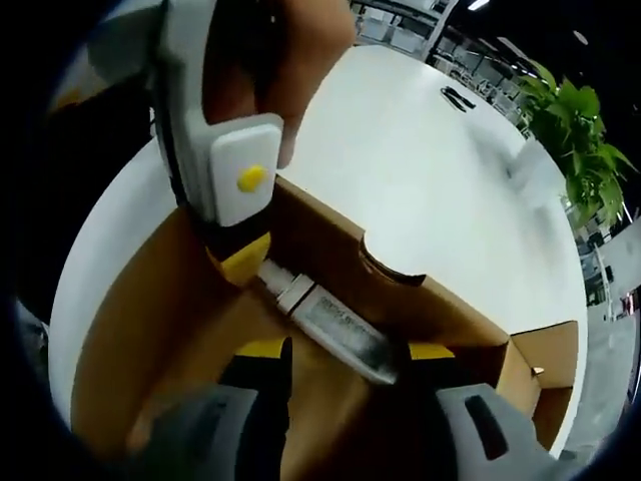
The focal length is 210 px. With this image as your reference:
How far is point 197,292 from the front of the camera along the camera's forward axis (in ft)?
0.349

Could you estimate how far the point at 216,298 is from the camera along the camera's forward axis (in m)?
0.131

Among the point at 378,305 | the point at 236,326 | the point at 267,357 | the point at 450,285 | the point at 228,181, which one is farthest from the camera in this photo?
the point at 450,285

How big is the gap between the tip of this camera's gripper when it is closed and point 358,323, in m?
0.008

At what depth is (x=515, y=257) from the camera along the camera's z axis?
0.255 m

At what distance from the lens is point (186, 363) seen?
106 mm

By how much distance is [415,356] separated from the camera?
0.083m

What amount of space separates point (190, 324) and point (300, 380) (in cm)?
8.6

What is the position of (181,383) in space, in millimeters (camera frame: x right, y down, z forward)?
(-112, 100, 98)

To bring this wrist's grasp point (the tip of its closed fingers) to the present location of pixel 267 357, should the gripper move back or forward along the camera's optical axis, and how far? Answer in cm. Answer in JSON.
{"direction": "back", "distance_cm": 4.5}

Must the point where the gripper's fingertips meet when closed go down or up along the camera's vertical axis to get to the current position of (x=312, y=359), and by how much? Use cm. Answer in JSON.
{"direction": "down", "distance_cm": 2.4}

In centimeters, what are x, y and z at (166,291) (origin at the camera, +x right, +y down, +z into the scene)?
(-8.5, 2.3, 8.0)

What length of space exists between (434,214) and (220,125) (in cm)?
24.5

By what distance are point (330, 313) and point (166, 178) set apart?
0.710ft

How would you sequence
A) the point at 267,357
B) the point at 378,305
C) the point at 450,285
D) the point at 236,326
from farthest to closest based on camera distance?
the point at 450,285 → the point at 236,326 → the point at 378,305 → the point at 267,357

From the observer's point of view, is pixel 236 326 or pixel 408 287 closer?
pixel 408 287

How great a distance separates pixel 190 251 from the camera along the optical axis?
85 millimetres

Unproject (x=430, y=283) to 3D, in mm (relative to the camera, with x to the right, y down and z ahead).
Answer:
(40, 16, 82)

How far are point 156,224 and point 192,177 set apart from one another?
162mm

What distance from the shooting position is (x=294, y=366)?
0.128 meters

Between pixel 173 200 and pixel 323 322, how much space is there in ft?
0.590

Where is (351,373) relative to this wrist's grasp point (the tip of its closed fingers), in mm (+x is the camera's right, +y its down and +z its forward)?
(0, 36, 4)

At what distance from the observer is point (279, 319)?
0.139 meters

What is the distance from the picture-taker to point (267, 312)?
14.0 cm

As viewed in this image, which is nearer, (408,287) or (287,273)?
(408,287)

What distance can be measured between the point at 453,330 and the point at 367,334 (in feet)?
0.177
